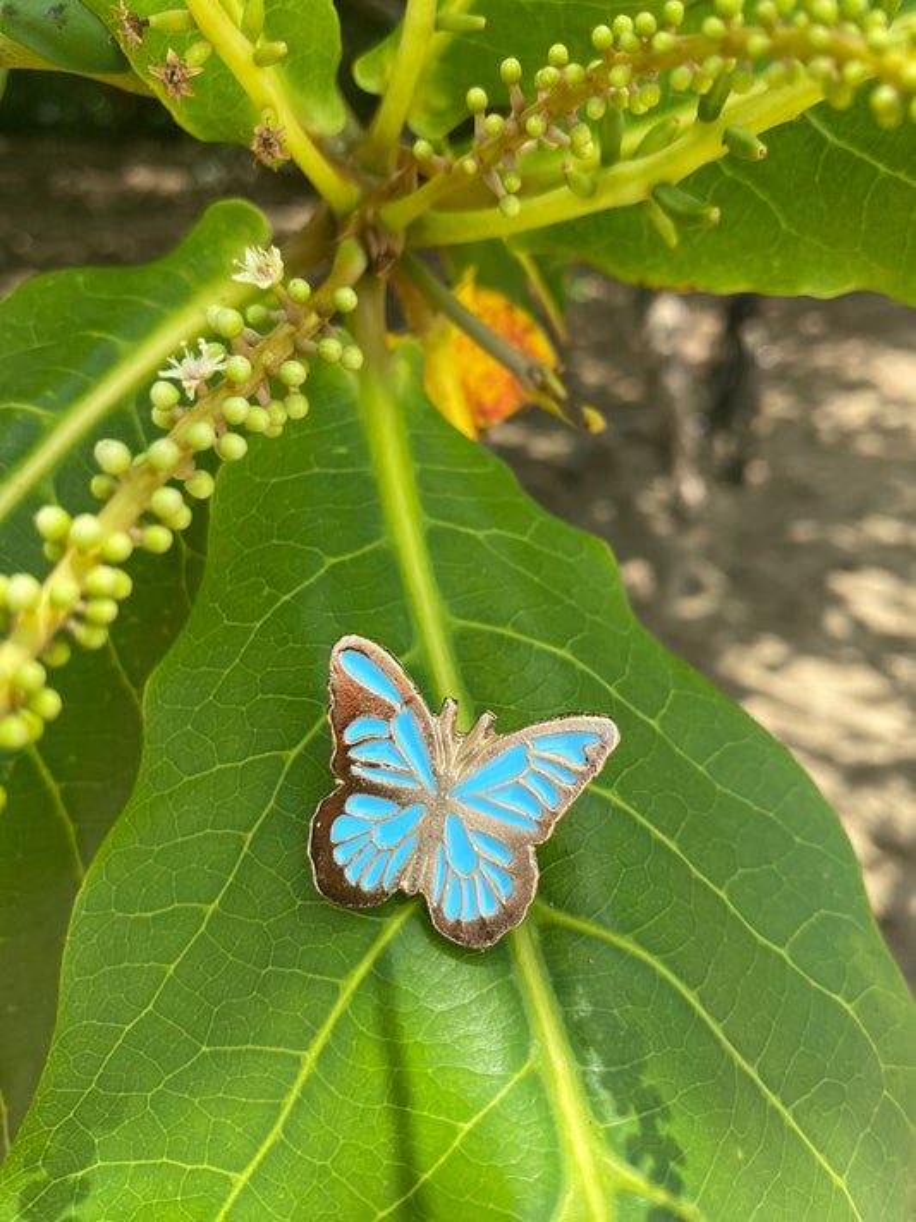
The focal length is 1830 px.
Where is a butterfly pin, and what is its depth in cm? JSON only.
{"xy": [440, 798], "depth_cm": 17.7}
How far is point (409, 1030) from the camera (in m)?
0.183
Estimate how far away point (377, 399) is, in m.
0.211
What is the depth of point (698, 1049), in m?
0.193
